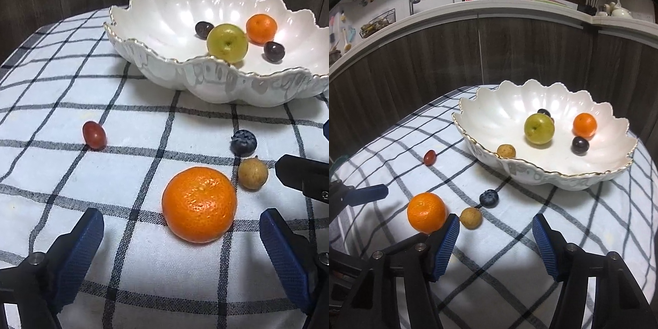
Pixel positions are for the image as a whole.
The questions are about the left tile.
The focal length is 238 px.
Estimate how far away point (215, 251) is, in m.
0.135
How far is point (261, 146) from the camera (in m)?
0.194
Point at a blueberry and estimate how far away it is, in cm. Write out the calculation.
Position in the image: (243, 142)
Endpoints: (230, 144), (257, 144)
Apparent size = 257 − 230 = 27 px
Actual size ≈ 2.2 cm
Depth = focal length × actual size / apparent size = 238 × 2.2 / 27 = 19.4 cm
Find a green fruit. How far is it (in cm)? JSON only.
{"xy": [227, 42], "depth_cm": 23.5}
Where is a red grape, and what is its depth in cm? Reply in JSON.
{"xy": [94, 135], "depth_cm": 18.1}
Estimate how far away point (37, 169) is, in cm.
16.9
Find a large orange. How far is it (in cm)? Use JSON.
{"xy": [199, 208], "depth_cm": 12.2}
